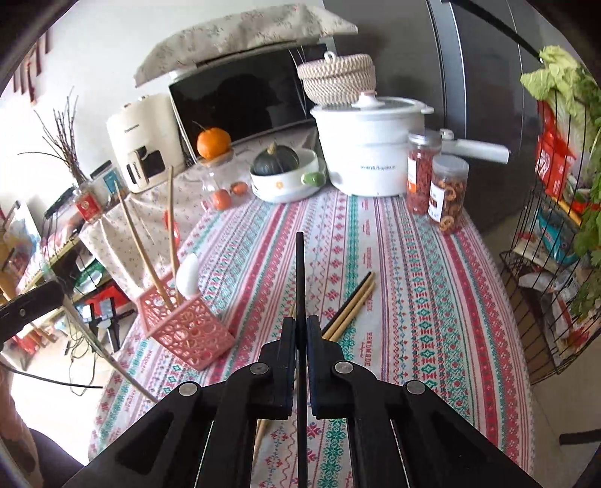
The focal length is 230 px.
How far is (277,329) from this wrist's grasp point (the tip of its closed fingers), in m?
0.157

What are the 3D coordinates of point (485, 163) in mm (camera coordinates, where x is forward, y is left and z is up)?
(460, -525, 288)

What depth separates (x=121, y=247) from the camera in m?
0.614

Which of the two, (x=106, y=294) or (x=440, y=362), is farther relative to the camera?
(x=106, y=294)

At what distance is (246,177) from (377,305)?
17.09 inches

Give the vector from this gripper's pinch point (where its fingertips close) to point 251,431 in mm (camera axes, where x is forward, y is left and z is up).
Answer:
(-73, 16, -14)

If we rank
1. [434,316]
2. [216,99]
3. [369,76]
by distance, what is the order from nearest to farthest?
[434,316], [369,76], [216,99]

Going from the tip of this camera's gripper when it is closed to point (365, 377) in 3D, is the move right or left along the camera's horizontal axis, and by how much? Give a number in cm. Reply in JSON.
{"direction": "right", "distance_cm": 2.2}

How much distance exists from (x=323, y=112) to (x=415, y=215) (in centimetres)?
24.7

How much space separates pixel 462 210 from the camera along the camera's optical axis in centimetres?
35.4

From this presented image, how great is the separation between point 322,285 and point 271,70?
1.866 ft

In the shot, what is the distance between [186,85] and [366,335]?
662 millimetres

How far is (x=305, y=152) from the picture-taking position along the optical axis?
485 mm

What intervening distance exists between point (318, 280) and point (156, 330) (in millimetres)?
216

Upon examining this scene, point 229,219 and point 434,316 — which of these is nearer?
point 434,316

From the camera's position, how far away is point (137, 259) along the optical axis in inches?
25.68

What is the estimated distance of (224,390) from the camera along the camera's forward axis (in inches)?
2.65

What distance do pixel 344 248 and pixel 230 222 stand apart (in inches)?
10.29

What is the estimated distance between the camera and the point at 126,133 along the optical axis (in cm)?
44.5

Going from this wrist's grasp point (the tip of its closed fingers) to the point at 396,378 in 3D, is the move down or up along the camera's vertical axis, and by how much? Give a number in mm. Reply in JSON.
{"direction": "down", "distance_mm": 80}

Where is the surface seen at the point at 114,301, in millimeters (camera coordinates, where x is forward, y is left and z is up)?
(705, 762, -151)

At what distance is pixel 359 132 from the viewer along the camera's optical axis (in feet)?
1.075

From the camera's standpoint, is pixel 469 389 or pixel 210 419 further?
pixel 469 389

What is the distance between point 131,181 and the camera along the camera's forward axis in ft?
1.807

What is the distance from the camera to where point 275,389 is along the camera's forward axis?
72 millimetres

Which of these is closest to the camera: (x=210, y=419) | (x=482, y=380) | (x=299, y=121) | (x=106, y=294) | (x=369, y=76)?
(x=210, y=419)

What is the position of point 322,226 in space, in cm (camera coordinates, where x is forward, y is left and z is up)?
(40.2, -3.5, 6.6)
